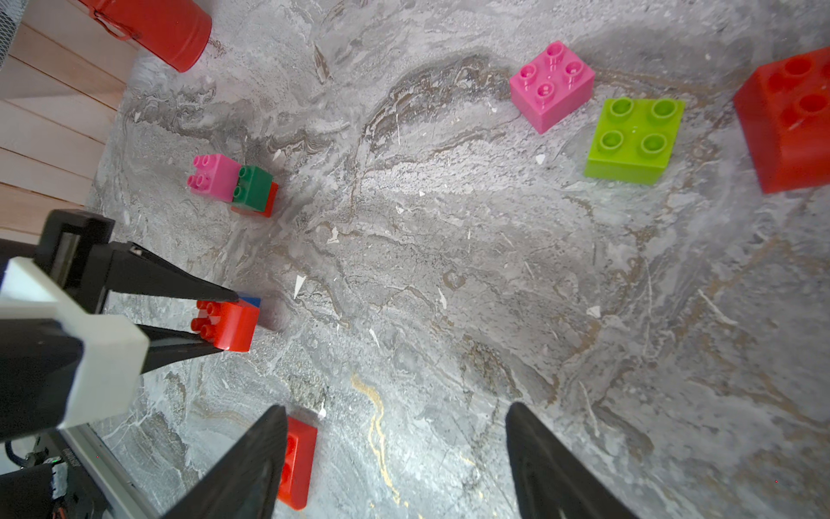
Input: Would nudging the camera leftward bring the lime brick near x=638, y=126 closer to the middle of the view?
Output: no
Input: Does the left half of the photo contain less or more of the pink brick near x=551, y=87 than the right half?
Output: less
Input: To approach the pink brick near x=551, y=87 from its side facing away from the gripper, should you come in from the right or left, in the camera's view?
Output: right
